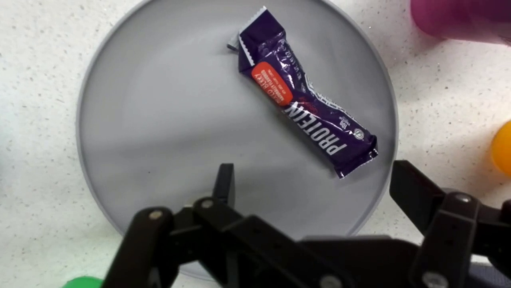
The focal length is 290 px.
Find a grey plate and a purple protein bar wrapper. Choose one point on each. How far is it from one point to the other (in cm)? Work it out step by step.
Grey plate: pixel (159, 131), depth ~ 25.1 cm
Purple protein bar wrapper: pixel (307, 104), depth ~ 22.1 cm
Gap across the image ~ 12.4 cm
Depth gap = 25.1 - 22.1 = 3.0 cm
Total distance = sqrt(gap across the image**2 + depth gap**2) = sqrt(12.4**2 + 3.0**2) = 12.8 cm
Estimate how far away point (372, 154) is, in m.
0.23
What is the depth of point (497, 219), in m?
0.11
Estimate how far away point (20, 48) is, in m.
0.23
